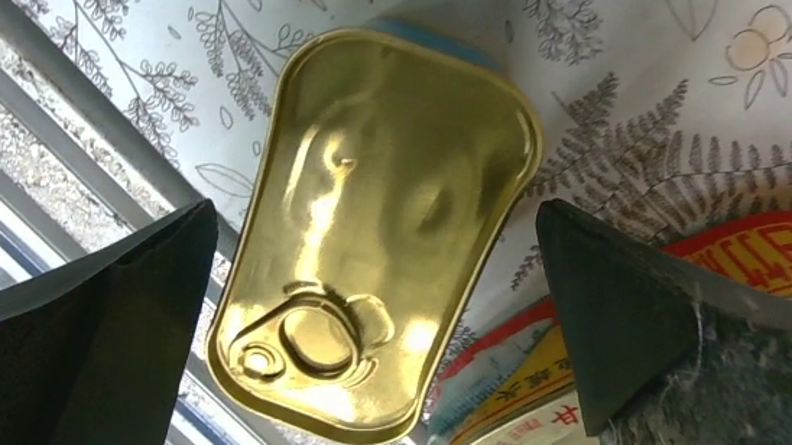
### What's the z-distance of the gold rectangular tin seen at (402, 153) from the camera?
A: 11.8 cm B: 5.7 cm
A

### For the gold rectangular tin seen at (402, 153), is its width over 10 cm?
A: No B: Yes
A

